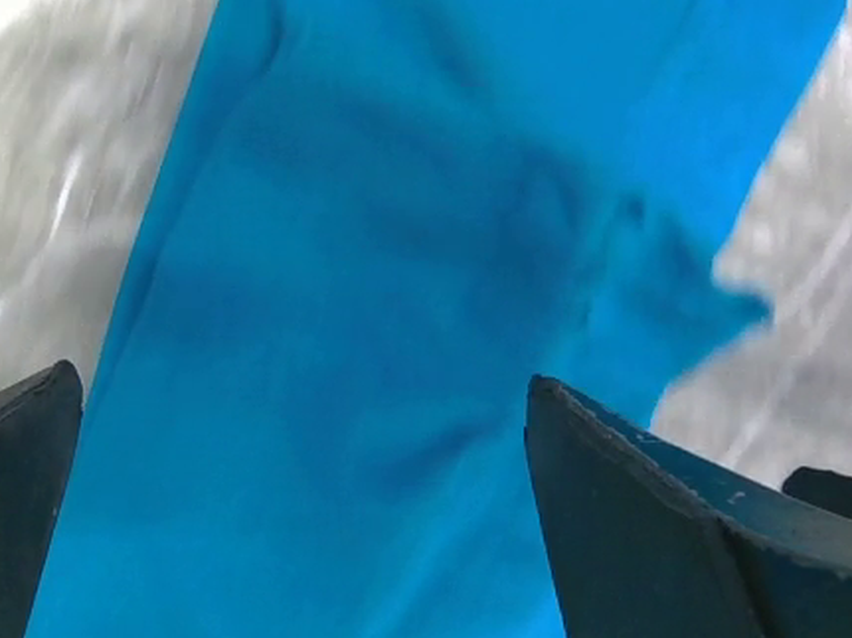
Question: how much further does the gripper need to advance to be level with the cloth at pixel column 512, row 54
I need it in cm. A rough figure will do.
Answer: Approximately 13 centimeters

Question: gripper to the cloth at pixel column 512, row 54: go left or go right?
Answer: Right

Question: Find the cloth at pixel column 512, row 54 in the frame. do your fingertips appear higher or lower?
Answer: Lower

